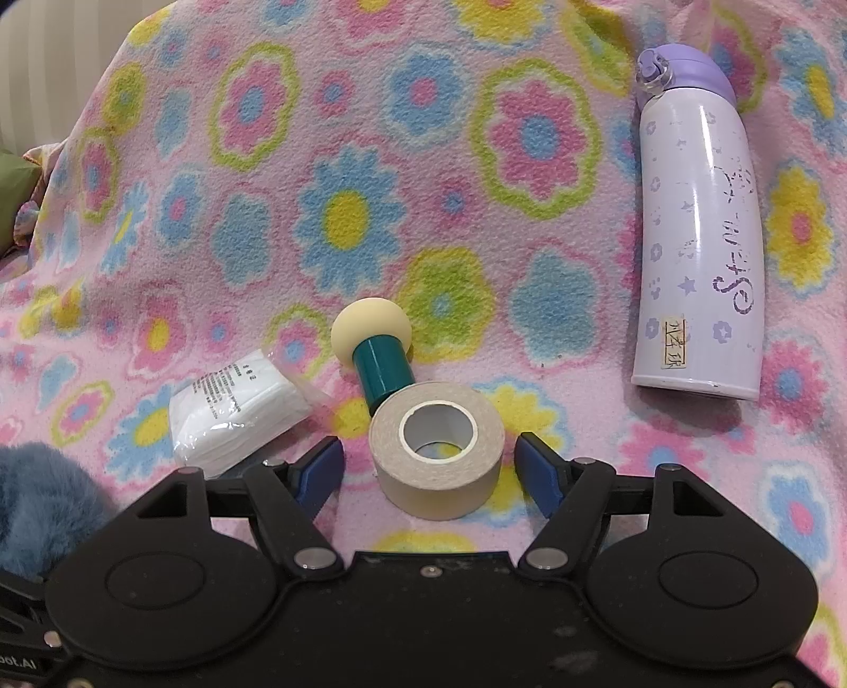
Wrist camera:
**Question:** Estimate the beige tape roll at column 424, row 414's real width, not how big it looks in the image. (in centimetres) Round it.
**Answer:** 5 centimetres

